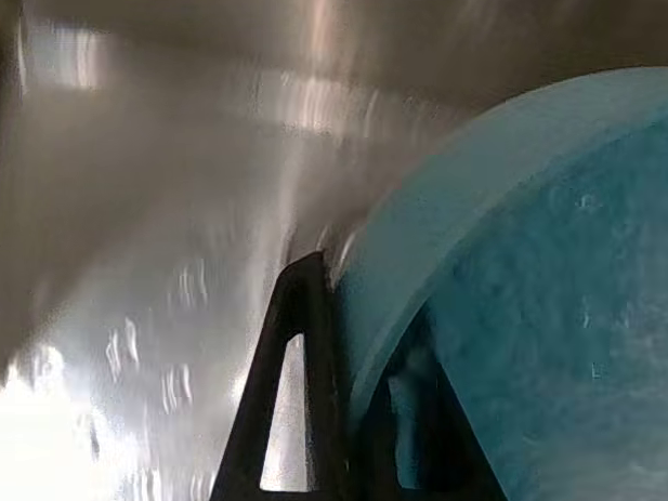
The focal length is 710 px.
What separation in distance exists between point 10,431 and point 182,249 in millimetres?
147

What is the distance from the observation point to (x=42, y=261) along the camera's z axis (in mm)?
393

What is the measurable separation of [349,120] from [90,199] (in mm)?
163

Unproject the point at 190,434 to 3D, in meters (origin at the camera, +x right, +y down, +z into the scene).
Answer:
(-0.088, 0.113, 0.416)

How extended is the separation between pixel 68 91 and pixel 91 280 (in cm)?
10.9

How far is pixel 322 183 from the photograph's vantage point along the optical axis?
0.441m

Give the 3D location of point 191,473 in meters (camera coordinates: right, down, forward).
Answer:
(-0.088, 0.137, 0.415)

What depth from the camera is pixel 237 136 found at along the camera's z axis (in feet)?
1.392

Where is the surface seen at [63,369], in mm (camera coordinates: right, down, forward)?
(-160, 70, 396)

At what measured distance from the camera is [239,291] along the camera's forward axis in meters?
0.428

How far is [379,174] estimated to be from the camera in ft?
1.483

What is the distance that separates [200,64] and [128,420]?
21.6 cm

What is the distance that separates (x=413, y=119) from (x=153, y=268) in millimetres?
187

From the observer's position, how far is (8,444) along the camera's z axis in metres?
0.386

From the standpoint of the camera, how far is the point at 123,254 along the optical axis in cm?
40.7

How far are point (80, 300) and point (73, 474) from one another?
10.5cm

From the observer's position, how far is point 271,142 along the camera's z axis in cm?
43.1

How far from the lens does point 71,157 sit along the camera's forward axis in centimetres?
39.7
